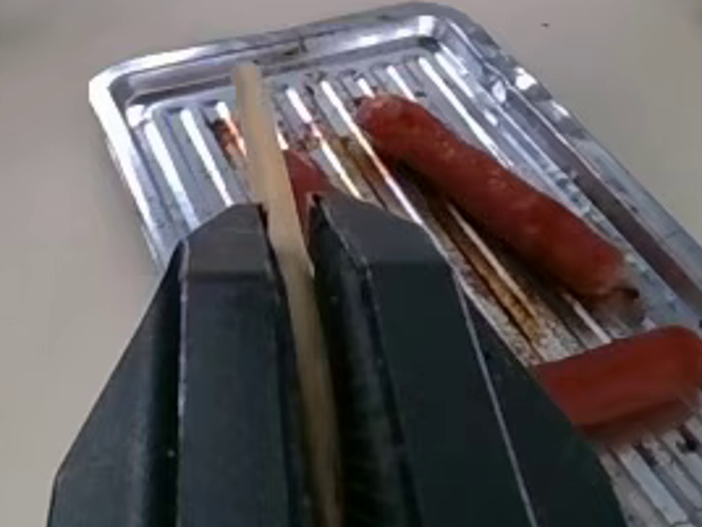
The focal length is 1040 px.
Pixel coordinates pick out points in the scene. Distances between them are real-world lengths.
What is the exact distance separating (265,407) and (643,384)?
0.683ft

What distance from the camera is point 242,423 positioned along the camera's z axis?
6.5cm

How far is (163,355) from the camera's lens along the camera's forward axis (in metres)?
0.070

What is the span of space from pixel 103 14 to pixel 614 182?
19.9 cm

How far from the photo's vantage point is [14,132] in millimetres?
336

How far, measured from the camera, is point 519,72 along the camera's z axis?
358 millimetres

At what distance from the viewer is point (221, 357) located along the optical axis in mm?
69

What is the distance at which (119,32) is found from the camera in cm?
37.6

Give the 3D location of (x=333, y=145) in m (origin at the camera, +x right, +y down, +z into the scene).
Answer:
(-0.006, -0.037, 0.325)

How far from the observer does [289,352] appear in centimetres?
7.1

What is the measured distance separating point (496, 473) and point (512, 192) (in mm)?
234

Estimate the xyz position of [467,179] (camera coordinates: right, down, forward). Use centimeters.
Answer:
(3.3, -2.4, 29.9)

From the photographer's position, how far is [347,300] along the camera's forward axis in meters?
0.079

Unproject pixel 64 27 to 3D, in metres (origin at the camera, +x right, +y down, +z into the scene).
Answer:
(-0.109, -0.090, 0.378)

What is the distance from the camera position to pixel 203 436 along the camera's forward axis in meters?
0.064

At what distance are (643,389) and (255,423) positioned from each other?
209mm

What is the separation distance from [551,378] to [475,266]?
0.049 metres
